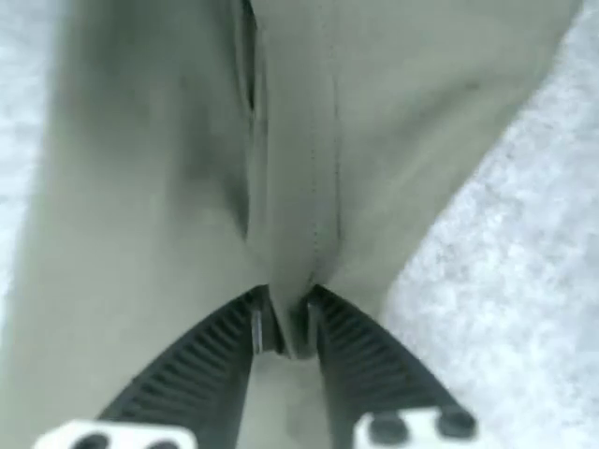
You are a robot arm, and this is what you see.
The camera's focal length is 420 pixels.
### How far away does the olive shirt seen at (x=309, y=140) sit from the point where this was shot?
About 0.139 m

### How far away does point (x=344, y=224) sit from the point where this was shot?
About 0.151 m

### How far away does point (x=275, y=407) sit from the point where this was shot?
About 0.165 m

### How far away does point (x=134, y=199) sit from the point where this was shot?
About 0.147 m

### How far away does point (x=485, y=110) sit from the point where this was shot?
About 0.135 m

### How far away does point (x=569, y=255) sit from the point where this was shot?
About 0.168 m

